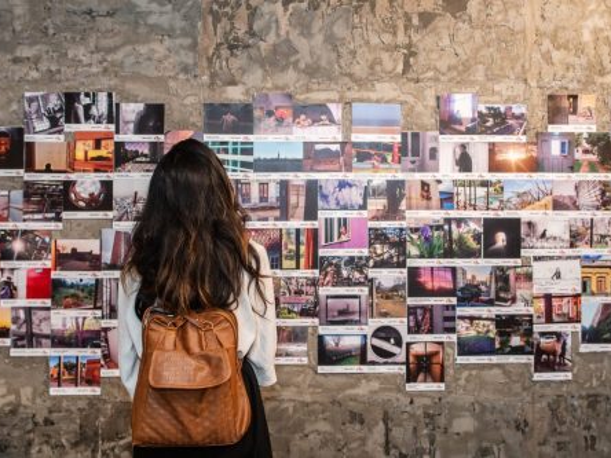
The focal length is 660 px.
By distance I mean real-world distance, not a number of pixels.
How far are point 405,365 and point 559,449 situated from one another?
0.81 m

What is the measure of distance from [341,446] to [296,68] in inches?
68.6

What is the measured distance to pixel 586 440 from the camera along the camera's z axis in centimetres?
297

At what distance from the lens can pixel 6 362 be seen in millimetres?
3098

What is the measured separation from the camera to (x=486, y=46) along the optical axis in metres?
3.02

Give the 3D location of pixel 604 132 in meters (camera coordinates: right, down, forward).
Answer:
(1.39, -0.45, 2.99)

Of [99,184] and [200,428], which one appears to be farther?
[99,184]

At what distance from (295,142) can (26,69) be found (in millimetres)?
1269

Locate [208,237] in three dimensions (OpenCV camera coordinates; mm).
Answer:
(-279, 24, 1935)

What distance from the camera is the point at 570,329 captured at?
2993 millimetres

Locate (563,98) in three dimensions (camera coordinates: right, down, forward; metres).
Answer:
(1.20, -0.61, 2.99)

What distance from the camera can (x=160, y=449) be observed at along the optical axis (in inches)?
76.0

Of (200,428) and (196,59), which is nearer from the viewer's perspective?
(200,428)

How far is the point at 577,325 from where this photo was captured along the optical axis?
2992mm

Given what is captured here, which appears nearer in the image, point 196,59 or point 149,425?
point 149,425

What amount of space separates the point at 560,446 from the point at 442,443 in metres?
0.55

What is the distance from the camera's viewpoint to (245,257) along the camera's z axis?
6.49 ft

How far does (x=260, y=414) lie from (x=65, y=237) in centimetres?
153

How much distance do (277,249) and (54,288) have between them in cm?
102

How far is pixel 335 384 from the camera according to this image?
301cm

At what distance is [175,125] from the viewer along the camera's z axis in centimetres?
305
